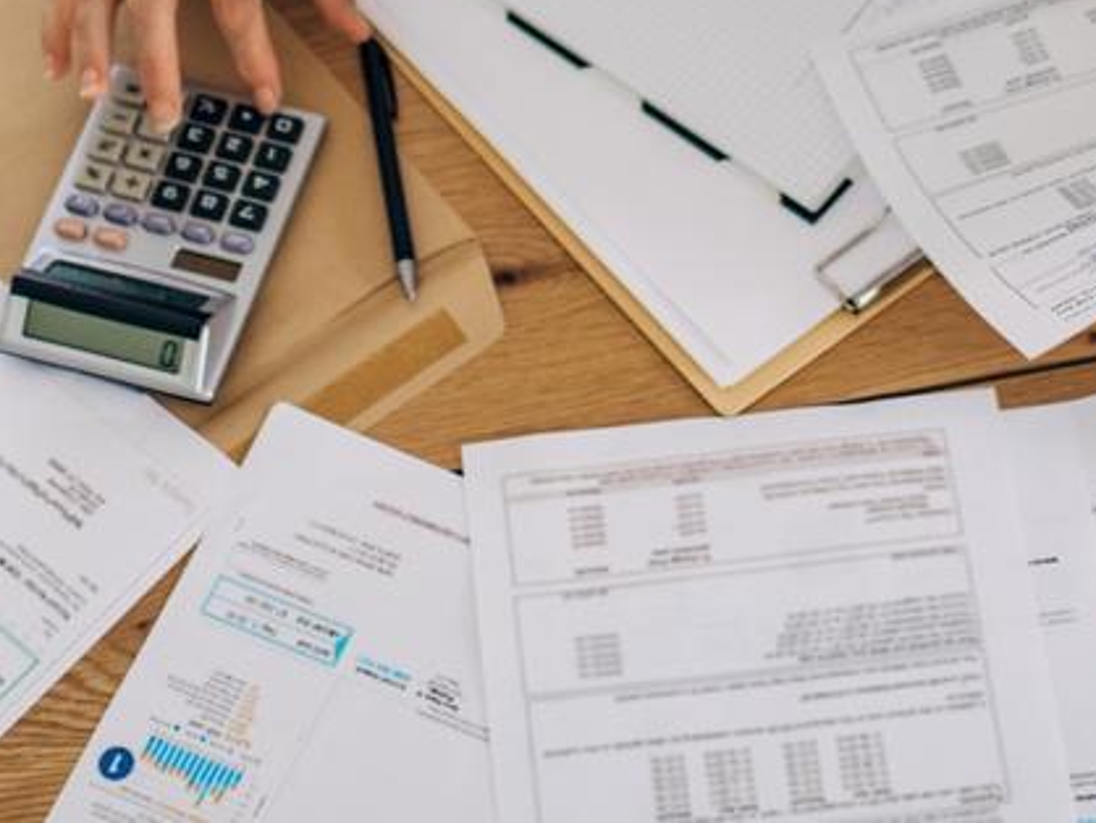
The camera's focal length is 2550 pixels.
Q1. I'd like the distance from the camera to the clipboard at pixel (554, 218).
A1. 116.0 cm.

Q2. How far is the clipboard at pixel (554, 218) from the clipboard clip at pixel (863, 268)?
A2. 14.2 cm.

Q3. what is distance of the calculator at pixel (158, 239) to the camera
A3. 114.5 cm.

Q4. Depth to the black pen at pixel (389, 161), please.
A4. 115.9 cm.

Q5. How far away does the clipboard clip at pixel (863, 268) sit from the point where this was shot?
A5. 114.4 cm.

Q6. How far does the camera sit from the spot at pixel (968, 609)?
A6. 110.1 cm.

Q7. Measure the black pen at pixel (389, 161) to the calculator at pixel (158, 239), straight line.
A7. 10.9 cm.

